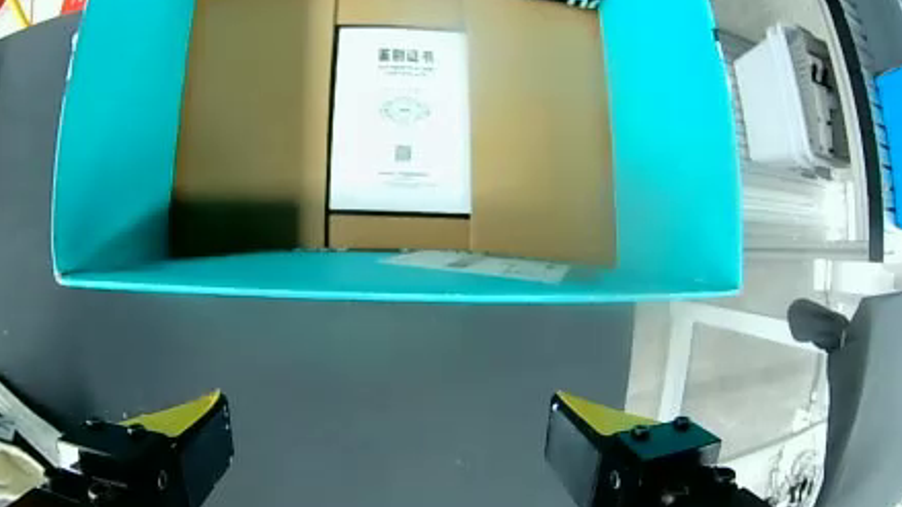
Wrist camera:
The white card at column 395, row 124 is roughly 11.4 cm across.
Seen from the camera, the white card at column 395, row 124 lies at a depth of 34.7 cm.
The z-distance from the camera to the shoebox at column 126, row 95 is 25.1 cm.
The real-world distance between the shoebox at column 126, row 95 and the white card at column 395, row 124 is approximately 21.3 cm.
